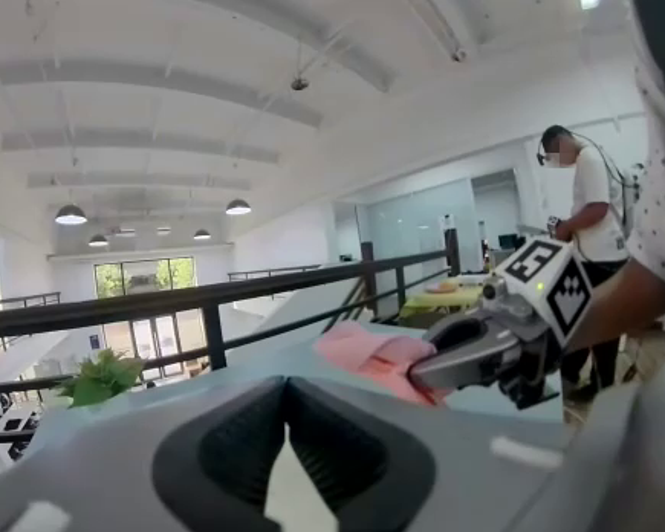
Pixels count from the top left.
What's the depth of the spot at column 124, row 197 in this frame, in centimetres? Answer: 407.9 centimetres.
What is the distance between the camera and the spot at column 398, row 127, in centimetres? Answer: 339.1 centimetres.
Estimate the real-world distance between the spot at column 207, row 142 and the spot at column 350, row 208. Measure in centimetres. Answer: 364.5 centimetres.
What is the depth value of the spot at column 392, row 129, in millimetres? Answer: 3452 millimetres.
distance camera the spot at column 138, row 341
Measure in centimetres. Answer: 446.1 centimetres.
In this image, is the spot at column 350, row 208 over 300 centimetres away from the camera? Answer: Yes.
